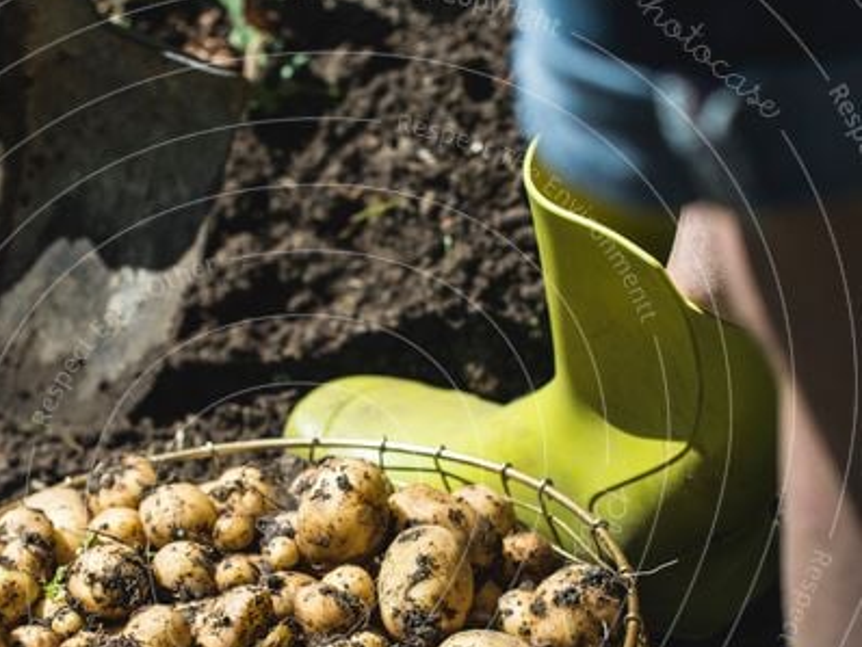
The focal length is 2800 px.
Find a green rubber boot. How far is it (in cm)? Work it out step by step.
Location: (614, 414)
Opposite edges: (341, 379), (769, 531)
Span in the image = √((769 − 341)² + (531 − 379)²) = 454 px
Physical span ≈ 23.4 cm
Depth = focal length × physical span / span in the image = 2800 × 23.4 / 454 = 144.3 cm
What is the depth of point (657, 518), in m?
1.449
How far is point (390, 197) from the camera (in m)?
1.677
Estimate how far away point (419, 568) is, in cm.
131.6
